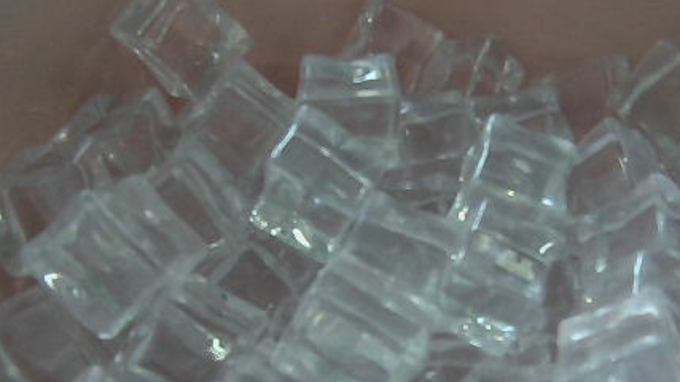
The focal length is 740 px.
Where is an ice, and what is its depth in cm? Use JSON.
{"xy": [174, 26], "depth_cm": 18.3}
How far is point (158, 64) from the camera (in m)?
0.18
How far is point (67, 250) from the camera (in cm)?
14.0
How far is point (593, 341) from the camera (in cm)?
13.5
